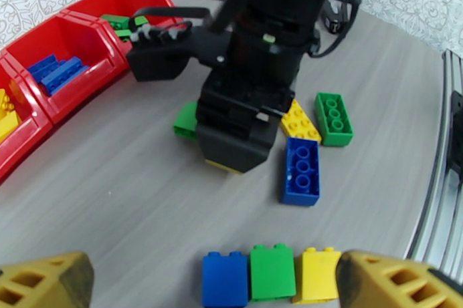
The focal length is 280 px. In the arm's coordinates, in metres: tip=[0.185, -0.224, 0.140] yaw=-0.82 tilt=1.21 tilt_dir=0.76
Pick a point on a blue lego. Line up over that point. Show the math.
Blue lego: pixel (225, 274)
Going straight down, the gripper lands at: (214, 307)
Error right in the image ≈ 0.008 m
Error up in the image ≈ 0.025 m
Image right, in the arm's axes = (cos(yaw), sin(yaw)) = (cos(-0.82), sin(-0.82)) = (0.682, -0.731)
Image up, in the arm's axes = (-sin(yaw), cos(yaw)) = (0.731, 0.682)
Move = error right · image right + error up · image up = 0.008 · (0.682, -0.731) + 0.025 · (0.731, 0.682) = (0.024, 0.011) m
Target = tip + move = (0.185, -0.224) + (0.024, 0.011) = (0.209, -0.213) m
Length of the move = √(0.024² + 0.011²) = 0.026 m
Lined up before the move (within 0.02 m)? 0.026 ≥ 0.02, so no
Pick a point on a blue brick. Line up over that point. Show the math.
Blue brick: pixel (67, 71)
Going straight down, the gripper lands at: (214, 307)
Error right in the image ≈ -0.195 m
Error up in the image ≈ 0.271 m
Image right, in the arm's axes = (cos(yaw), sin(yaw)) = (cos(-0.82), sin(-0.82)) = (0.682, -0.731)
Image up, in the arm's axes = (-sin(yaw), cos(yaw)) = (0.731, 0.682)
Move = error right · image right + error up · image up = -0.195 · (0.682, -0.731) + 0.271 · (0.731, 0.682) = (0.065, 0.327) m
Target = tip + move = (0.185, -0.224) + (0.065, 0.327) = (0.250, 0.103) m
Length of the move = √(0.065² + 0.327²) = 0.333 m
Lined up before the move (within 0.02 m)? 0.333 ≥ 0.02, so no
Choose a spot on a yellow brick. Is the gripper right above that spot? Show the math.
Yellow brick: pixel (296, 124)
Going straight down, the gripper lands at: (214, 307)
Error right in the image ≈ 0.091 m
Error up in the image ≈ 0.180 m
Image right, in the arm's axes = (cos(yaw), sin(yaw)) = (cos(-0.82), sin(-0.82)) = (0.682, -0.731)
Image up, in the arm's axes = (-sin(yaw), cos(yaw)) = (0.731, 0.682)
Move = error right · image right + error up · image up = 0.091 · (0.682, -0.731) + 0.180 · (0.731, 0.682) = (0.194, 0.056) m
Target = tip + move = (0.185, -0.224) + (0.194, 0.056) = (0.379, -0.168) m
Length of the move = √(0.194² + 0.056²) = 0.202 m
Lined up (within 0.02 m)? 0.202 ≥ 0.02, so no
